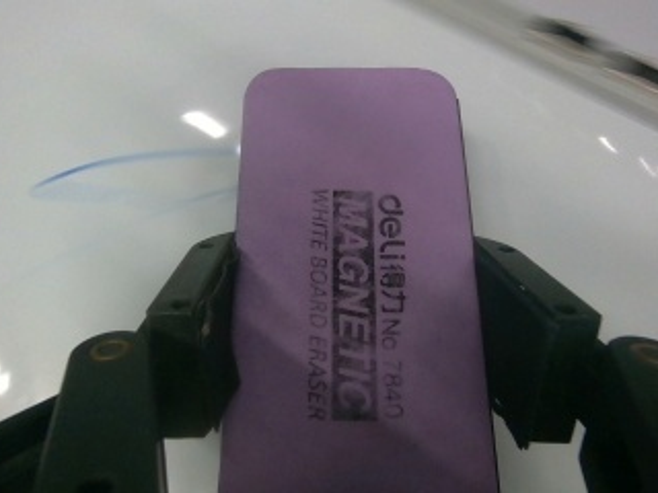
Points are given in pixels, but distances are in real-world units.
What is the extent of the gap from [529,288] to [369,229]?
3.0 cm

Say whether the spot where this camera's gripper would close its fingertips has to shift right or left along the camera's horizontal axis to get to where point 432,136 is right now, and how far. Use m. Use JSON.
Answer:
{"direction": "right", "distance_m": 0.018}

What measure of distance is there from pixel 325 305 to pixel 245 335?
0.052 ft

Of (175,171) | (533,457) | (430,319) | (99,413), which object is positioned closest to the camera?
(99,413)

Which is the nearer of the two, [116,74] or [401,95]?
[401,95]

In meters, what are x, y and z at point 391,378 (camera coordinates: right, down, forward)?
(0.011, 0.024, 0.080)

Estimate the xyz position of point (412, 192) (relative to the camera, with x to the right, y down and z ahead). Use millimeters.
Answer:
(16, -11, 89)

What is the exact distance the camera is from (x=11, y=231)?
12.1 cm

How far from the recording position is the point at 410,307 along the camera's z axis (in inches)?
3.29

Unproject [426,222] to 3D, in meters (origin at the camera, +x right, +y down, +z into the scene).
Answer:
(0.019, -0.005, 0.088)

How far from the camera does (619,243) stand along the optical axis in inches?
5.09

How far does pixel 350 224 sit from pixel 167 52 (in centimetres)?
9.8

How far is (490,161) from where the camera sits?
13.5 cm

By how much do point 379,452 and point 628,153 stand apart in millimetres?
119

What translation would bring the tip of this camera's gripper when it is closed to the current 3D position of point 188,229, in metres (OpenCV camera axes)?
(-0.043, -0.011, 0.011)

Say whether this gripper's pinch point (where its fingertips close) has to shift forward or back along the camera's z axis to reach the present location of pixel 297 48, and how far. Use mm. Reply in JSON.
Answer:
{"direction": "forward", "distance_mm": 31}

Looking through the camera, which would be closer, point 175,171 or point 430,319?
point 430,319

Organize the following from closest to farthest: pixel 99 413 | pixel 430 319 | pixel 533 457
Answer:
pixel 99 413, pixel 430 319, pixel 533 457

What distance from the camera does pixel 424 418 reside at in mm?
78

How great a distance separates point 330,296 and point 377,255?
1.2cm

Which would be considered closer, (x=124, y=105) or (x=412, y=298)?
(x=412, y=298)

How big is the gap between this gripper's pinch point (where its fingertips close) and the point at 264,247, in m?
0.031

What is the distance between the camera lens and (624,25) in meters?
0.168

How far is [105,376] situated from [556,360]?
0.065 m

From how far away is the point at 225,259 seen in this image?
8.4 cm

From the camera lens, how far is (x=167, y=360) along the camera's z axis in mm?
68

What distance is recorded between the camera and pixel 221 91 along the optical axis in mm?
138
